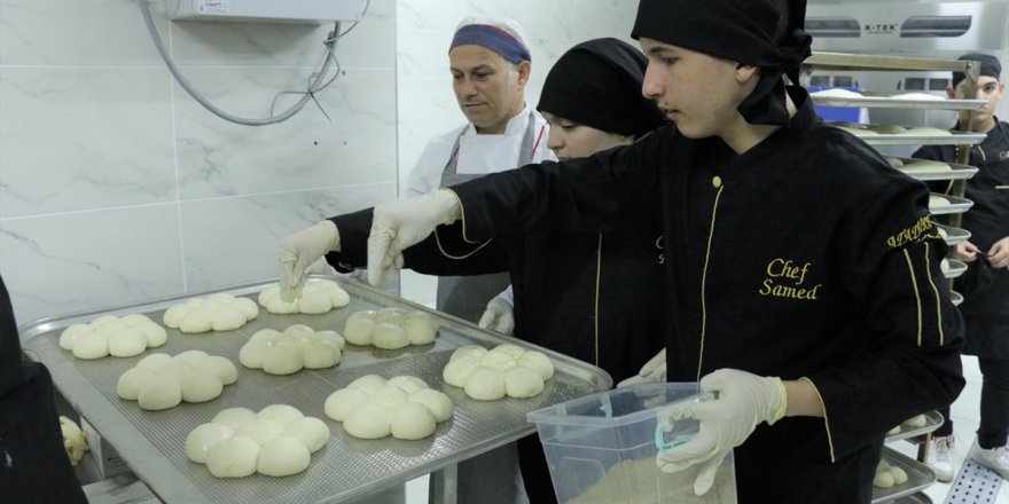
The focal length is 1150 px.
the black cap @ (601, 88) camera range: 7.3 feet.
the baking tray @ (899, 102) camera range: 9.0 feet.
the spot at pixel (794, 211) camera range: 6.3 feet.
